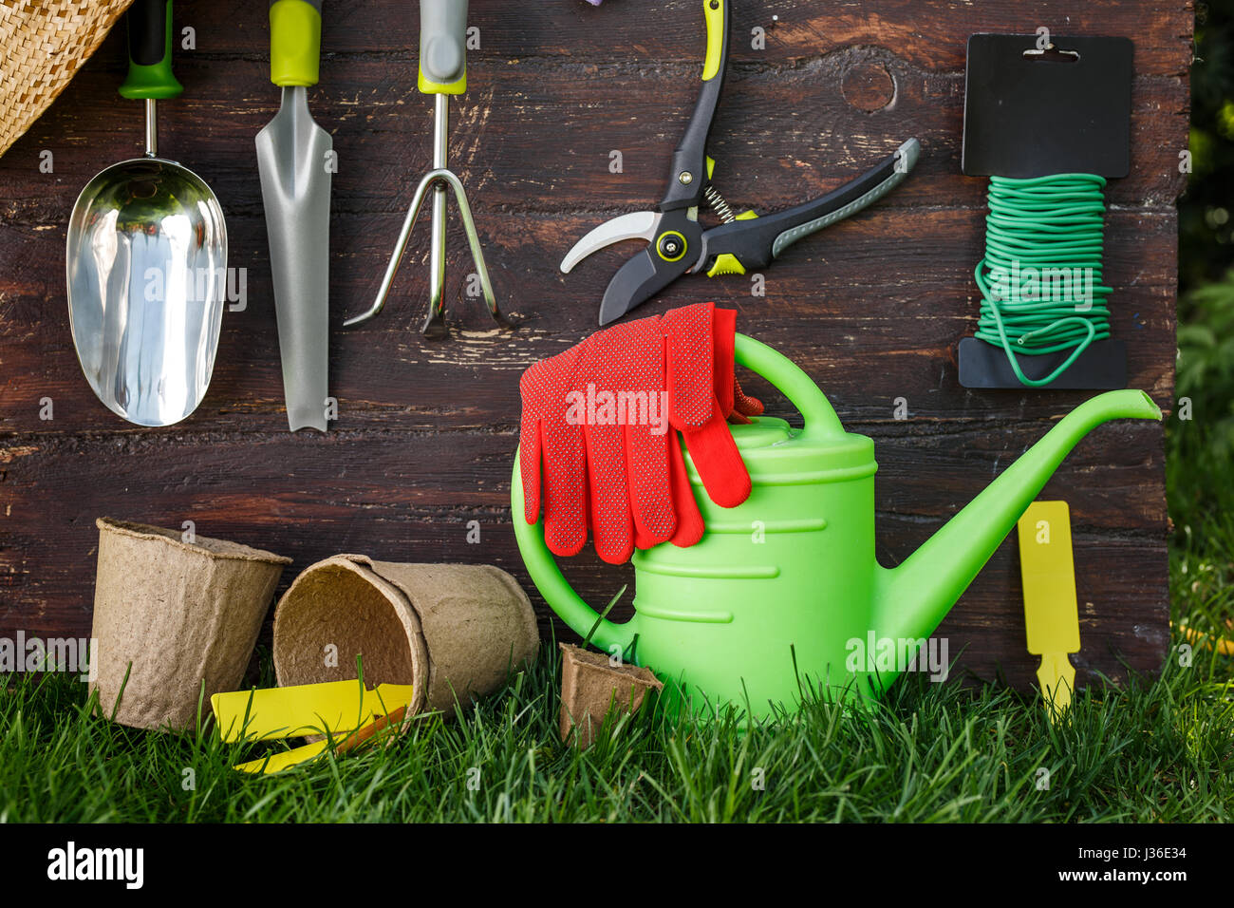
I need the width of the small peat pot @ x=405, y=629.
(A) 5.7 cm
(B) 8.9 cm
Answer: (B)
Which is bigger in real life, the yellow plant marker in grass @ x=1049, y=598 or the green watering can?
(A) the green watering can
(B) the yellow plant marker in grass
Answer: (A)
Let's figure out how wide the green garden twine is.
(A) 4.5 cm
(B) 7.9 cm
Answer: (B)
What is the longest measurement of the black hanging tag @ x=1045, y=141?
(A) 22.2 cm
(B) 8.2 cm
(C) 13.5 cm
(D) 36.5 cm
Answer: (A)
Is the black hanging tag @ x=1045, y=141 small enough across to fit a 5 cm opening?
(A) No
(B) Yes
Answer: (A)
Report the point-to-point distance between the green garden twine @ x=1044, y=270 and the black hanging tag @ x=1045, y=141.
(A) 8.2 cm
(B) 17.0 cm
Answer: (A)
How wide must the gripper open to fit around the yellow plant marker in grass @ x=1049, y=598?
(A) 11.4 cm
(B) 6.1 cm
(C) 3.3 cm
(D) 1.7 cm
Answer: (C)
